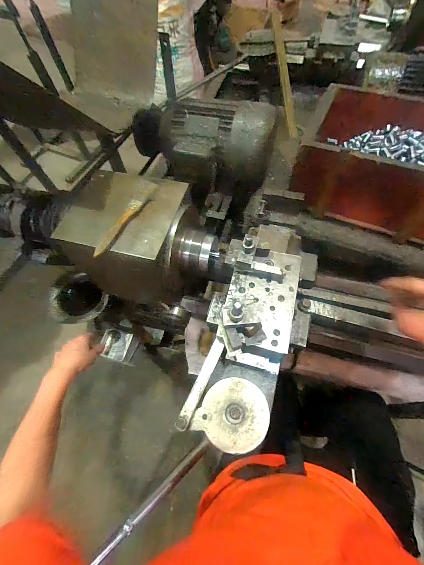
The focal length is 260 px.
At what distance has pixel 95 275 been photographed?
1.993 ft

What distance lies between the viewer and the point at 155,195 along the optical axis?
424 mm

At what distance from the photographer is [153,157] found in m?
0.711

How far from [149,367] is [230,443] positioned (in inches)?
41.51

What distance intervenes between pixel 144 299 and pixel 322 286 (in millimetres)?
419

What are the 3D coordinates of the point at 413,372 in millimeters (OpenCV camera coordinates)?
(419, 188, 540)

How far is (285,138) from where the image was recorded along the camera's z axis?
37.37 inches

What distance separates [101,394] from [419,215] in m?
1.314

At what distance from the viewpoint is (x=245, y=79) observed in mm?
1096

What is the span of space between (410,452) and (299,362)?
0.930 meters

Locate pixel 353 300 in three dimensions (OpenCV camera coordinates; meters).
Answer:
(0.281, 0.035, 0.517)

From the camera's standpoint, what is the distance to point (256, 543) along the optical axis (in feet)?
0.825

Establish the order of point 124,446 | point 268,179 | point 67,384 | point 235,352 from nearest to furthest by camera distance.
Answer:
point 235,352, point 67,384, point 268,179, point 124,446

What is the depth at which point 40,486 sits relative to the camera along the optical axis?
360 mm

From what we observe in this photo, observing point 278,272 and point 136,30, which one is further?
point 136,30

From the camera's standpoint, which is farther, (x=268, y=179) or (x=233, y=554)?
(x=268, y=179)

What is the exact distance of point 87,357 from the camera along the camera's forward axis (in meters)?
0.522

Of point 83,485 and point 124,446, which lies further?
point 124,446

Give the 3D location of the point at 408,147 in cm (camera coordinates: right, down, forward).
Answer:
(42.0, -28.9, 55.5)

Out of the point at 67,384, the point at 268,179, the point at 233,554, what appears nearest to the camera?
the point at 233,554

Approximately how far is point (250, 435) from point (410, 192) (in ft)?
1.680

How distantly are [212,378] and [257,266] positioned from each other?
0.203 meters

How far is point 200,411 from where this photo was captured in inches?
15.67
